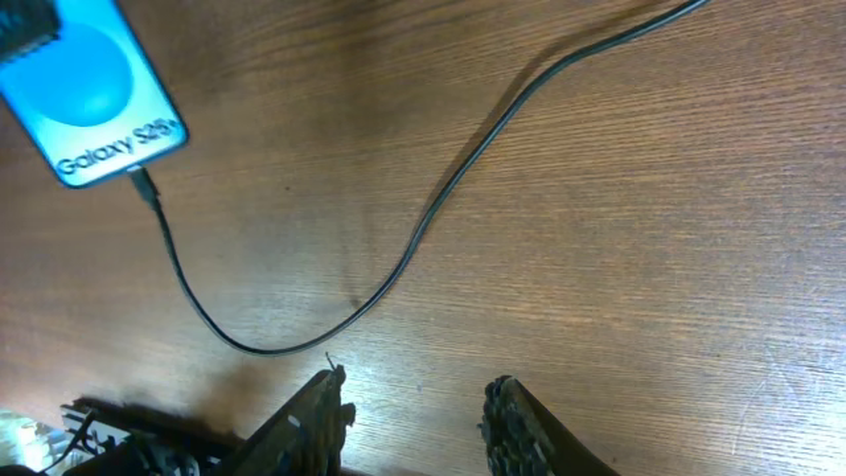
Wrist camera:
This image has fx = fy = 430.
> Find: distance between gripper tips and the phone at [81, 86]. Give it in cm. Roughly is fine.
around 27 centimetres
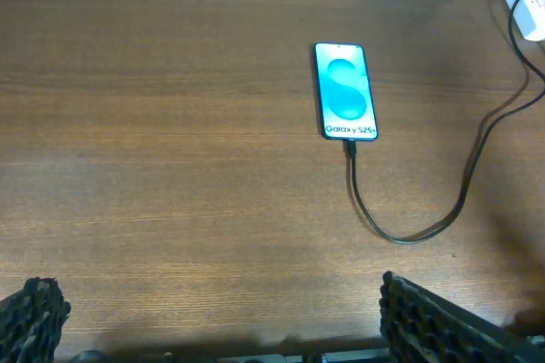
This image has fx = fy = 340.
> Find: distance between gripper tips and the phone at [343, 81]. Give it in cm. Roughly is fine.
around 45 centimetres
